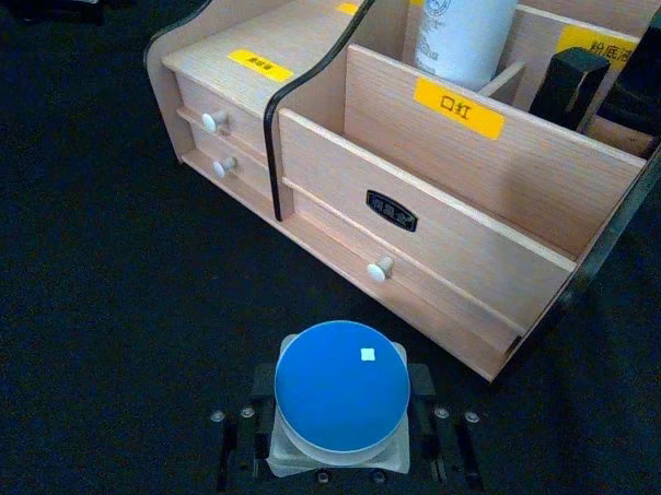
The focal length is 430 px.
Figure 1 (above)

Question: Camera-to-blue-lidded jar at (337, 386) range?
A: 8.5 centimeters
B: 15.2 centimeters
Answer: B

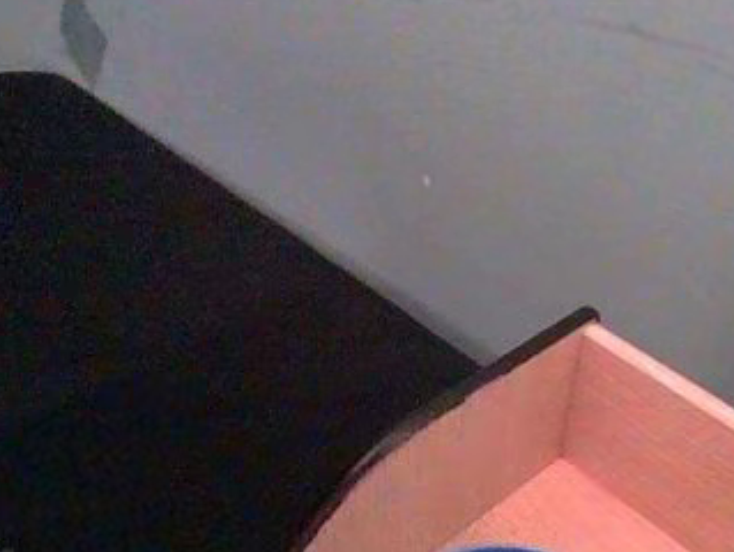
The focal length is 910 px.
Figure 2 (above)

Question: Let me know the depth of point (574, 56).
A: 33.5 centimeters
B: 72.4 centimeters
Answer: A

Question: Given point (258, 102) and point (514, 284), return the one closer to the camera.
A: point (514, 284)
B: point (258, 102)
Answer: A

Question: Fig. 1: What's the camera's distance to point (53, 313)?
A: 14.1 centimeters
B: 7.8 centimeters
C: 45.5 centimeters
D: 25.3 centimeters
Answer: D

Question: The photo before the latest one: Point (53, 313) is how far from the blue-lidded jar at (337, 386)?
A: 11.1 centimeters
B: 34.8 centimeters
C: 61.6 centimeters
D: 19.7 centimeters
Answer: D

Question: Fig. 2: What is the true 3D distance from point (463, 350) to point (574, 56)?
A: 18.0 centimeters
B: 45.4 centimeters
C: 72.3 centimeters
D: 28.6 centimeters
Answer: A

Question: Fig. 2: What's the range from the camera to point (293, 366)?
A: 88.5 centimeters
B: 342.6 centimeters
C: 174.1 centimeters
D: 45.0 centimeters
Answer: D

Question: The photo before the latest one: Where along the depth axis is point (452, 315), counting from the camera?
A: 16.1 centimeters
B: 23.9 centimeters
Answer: B

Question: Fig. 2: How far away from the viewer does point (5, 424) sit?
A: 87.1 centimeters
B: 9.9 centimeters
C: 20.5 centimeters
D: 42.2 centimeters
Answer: D

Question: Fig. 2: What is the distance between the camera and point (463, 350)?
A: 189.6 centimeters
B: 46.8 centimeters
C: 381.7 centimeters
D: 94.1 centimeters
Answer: B

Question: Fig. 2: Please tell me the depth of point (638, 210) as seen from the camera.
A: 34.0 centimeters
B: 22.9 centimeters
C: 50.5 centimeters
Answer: A

